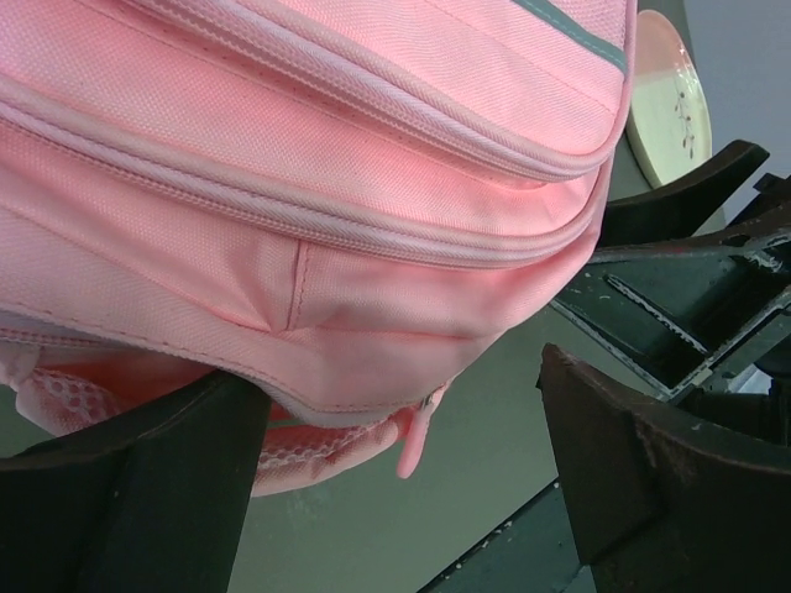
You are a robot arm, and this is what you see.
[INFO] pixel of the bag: <309, 148>
